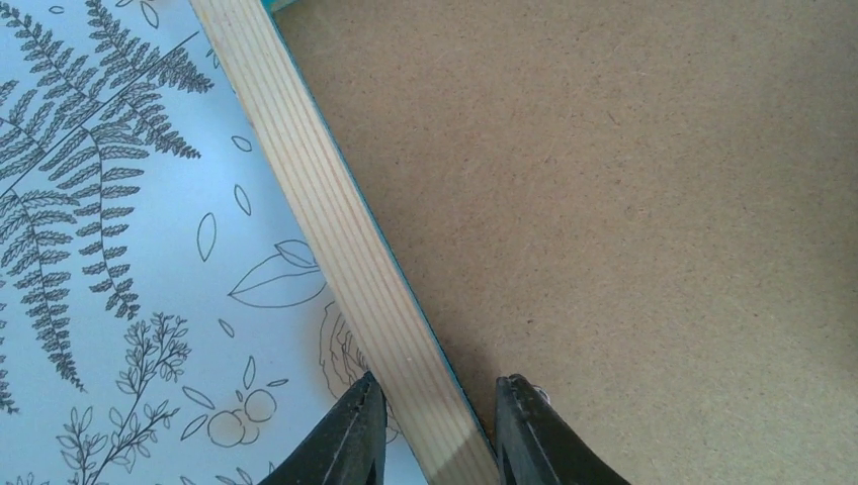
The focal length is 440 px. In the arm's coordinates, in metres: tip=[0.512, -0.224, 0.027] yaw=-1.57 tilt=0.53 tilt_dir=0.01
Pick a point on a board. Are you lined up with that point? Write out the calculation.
Board: pixel (628, 201)
Where the gripper would land: (439, 399)
Gap right in the image ≈ 0.047 m
Gap up in the image ≈ 0.044 m
Image right, in the arm's axes = (cos(yaw), sin(yaw)) = (cos(-1.57), sin(-1.57)) = (0.001, -1.000)
Image up, in the arm's axes = (-sin(yaw), cos(yaw)) = (1.000, 0.001)
Move = gap right × image right + gap up × image up = 0.047 × (0.001, -1.000) + 0.044 × (1.000, 0.001) = (0.044, -0.047) m
Goal = tip + move = (0.512, -0.224) + (0.044, -0.047) = (0.556, -0.271) m
Length of the move = √(0.044² + (-0.047)²) = 0.064 m
Lined up (within 0.02 m)? 0.064 ≥ 0.02, so no
